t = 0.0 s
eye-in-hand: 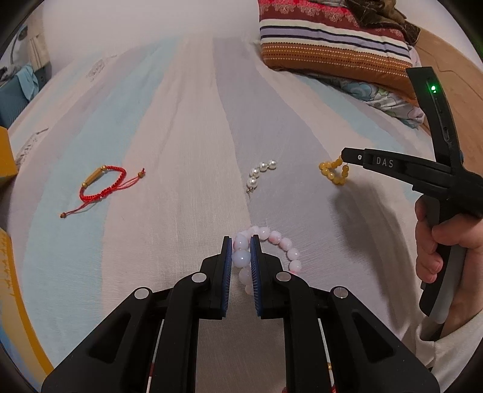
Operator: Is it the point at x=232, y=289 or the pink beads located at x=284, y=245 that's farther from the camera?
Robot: The pink beads located at x=284, y=245.
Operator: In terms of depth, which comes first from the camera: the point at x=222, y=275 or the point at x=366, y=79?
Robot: The point at x=222, y=275.
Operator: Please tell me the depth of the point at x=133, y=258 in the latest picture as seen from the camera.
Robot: 5.5in.
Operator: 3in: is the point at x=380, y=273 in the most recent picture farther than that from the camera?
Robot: Yes.
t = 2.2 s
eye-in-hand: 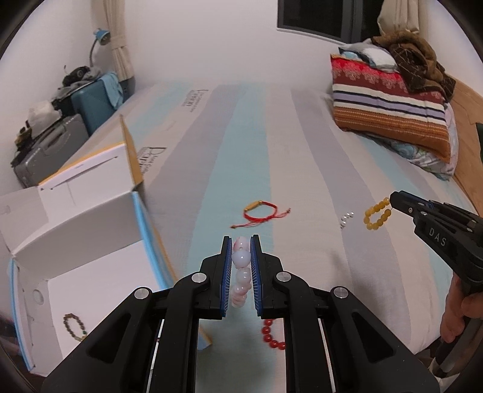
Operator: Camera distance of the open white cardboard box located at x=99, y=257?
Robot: 10.9in.
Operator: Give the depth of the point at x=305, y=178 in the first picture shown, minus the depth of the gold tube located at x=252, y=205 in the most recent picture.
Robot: -6.3in.
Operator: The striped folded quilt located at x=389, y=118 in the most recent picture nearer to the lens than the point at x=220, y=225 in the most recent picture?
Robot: No.
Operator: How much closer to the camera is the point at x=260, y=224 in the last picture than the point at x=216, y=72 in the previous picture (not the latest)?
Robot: 4.0in.
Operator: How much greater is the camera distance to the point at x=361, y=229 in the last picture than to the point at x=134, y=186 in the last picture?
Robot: 4.0in.
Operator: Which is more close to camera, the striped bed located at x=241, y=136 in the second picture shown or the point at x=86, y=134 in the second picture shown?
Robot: The striped bed located at x=241, y=136 in the second picture shown.
